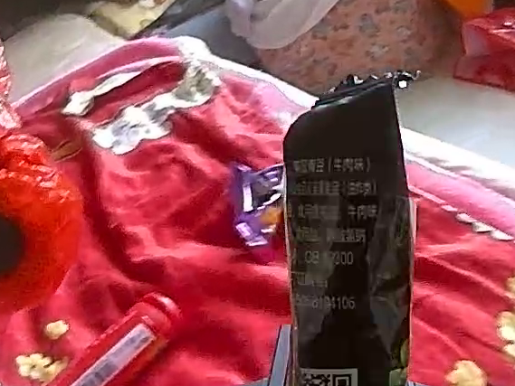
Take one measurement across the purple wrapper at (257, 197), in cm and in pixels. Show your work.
Real span ≈ 5.2 cm
Endpoints: (257, 170), (257, 248)
Span in the image = 248 − 170 = 78 px
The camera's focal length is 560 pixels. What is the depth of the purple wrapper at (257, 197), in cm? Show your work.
Distance from the camera = focal length × real span / span in the image = 560 × 5.2 / 78 = 37.3 cm
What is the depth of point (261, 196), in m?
0.360
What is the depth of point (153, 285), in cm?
35.1
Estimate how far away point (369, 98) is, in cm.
7.4
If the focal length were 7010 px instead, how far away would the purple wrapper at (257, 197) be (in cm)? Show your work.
Distance from the camera = focal length × real span / span in the image = 7010 × 5.2 / 78 = 467.3 cm
